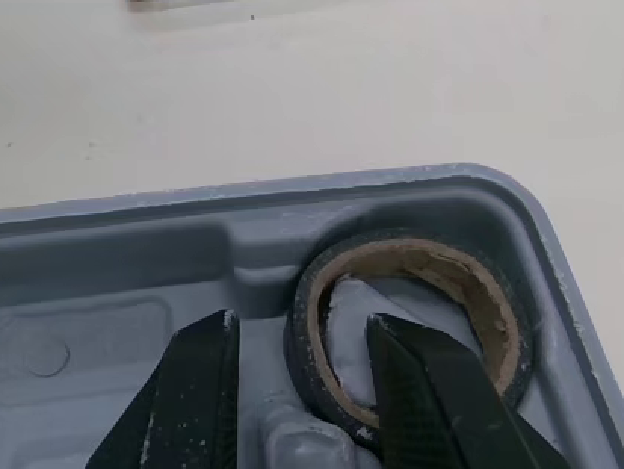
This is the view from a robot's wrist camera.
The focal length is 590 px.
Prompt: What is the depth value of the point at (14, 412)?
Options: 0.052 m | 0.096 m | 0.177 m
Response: 0.096 m

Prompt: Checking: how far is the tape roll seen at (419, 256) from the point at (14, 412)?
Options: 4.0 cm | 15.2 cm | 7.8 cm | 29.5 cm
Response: 7.8 cm

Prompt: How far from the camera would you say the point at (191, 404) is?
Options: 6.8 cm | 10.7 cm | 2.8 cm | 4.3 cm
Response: 6.8 cm

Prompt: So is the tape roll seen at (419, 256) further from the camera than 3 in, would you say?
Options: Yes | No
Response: Yes

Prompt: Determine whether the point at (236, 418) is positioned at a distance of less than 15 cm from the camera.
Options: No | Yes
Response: Yes

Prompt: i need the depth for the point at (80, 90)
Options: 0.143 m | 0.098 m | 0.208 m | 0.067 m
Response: 0.143 m

